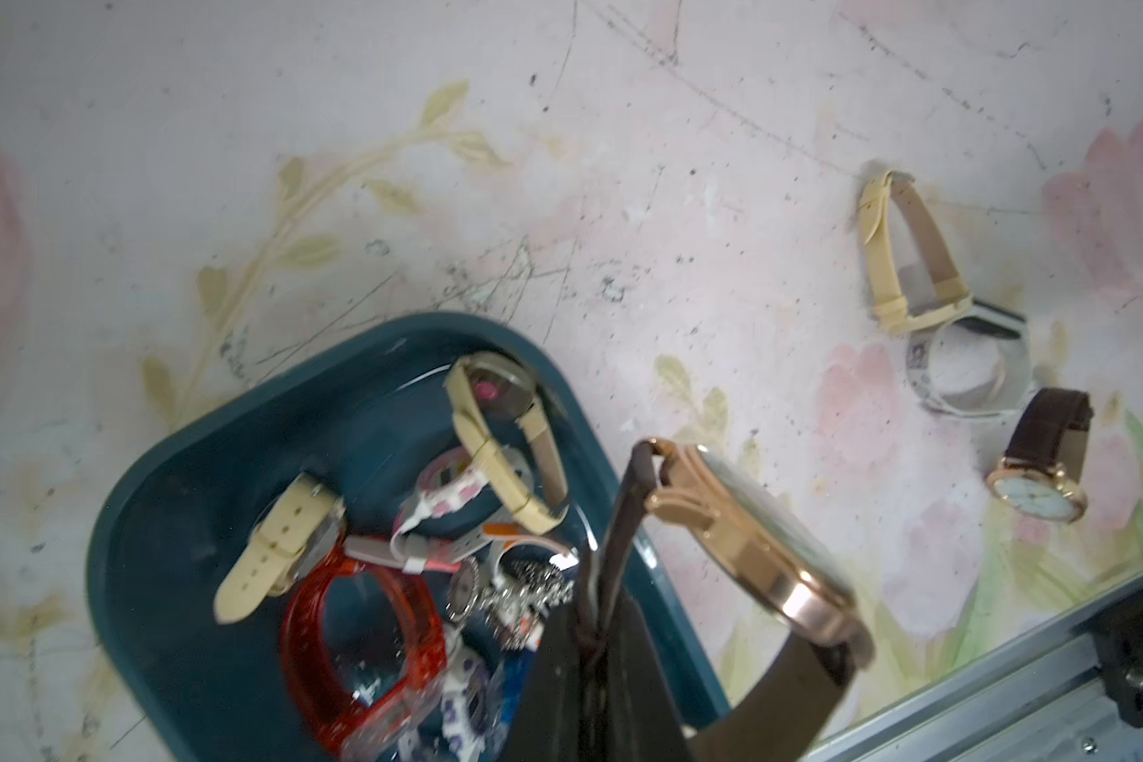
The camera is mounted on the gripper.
What is the distance between the cream-strapped watch at (889, 186) and the dark teal tray at (350, 419), measured point to point in mm? Leave out the unit. 285
How wide is the cream-strapped watch at (889, 186), for grasping purposes in mm? Leave out the unit. 44
What size is the cream-strapped watch at (889, 186) along its longest edge in mm? Leave out the unit. 75
